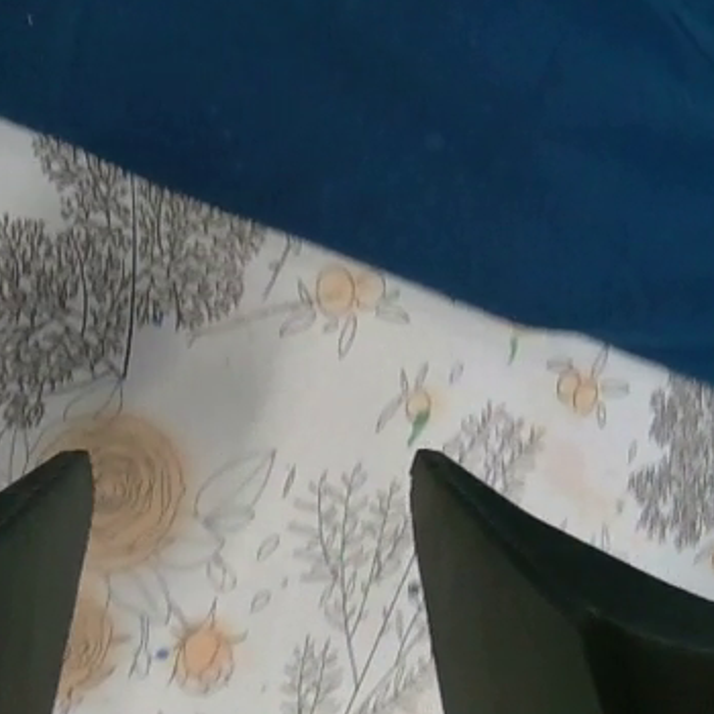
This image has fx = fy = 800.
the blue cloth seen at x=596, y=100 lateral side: right
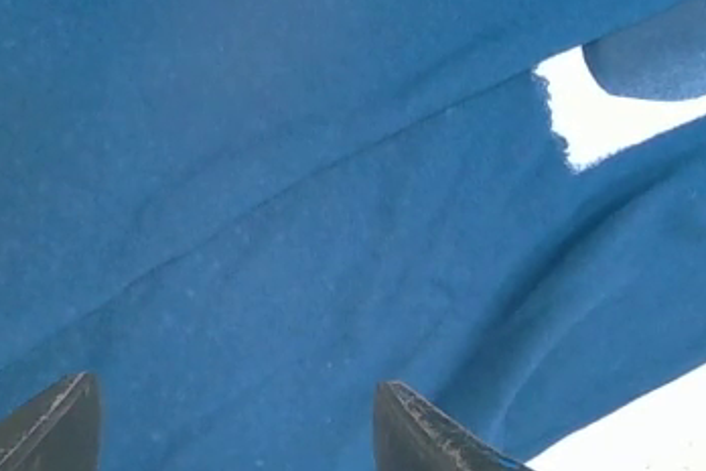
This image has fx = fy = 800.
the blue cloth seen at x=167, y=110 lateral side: left
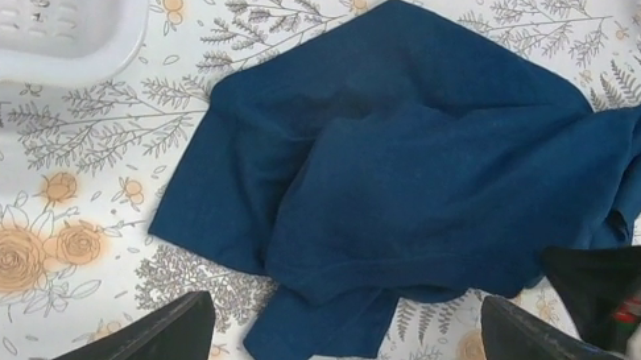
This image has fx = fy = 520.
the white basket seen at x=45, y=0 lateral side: left
